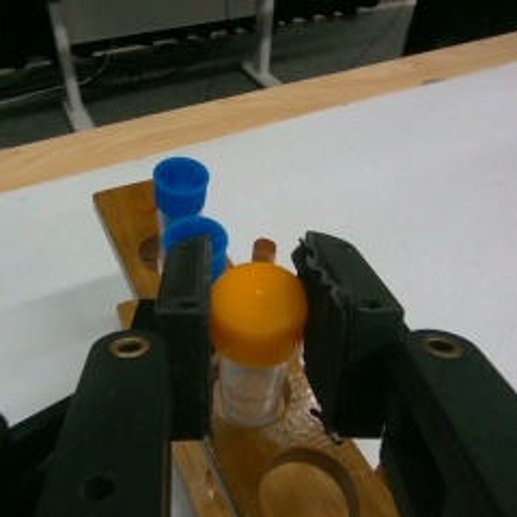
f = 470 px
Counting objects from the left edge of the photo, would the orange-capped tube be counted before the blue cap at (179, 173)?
no
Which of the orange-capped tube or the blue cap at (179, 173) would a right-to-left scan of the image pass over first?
the orange-capped tube
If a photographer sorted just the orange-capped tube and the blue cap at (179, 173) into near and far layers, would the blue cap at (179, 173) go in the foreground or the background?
the background
